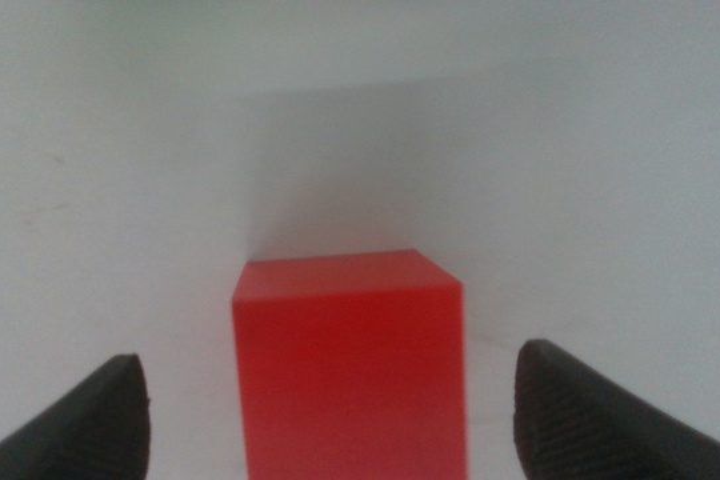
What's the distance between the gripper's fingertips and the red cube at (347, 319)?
Distance is 0.018 m.
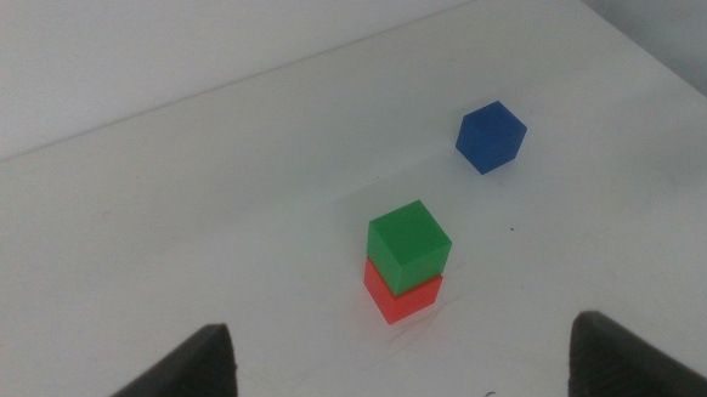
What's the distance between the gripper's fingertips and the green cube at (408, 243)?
Distance is 0.320 m.
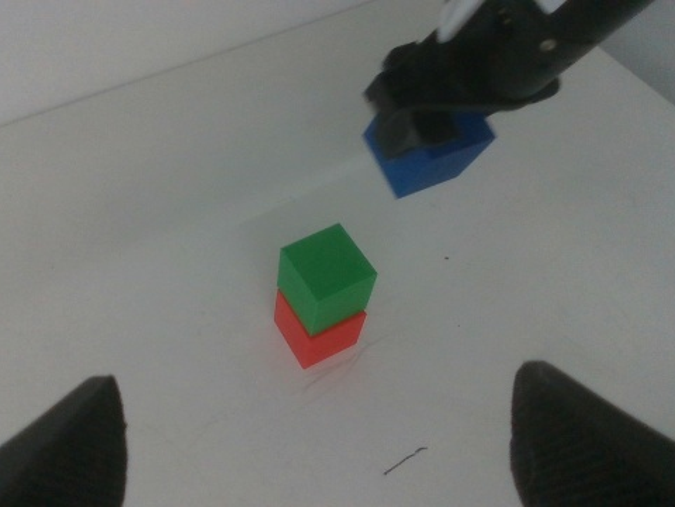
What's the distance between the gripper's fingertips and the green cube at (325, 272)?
Distance is 0.316 m.
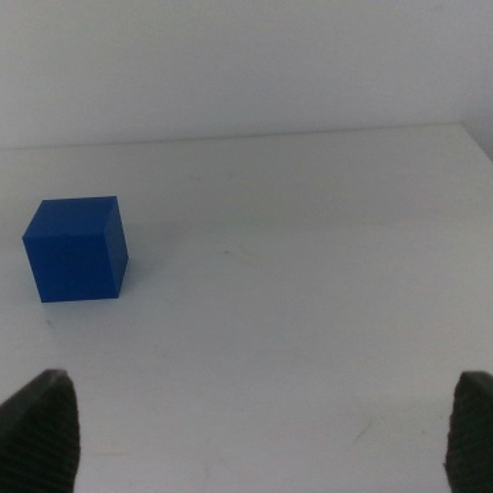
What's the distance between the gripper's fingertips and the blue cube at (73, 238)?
Distance is 0.286 m.
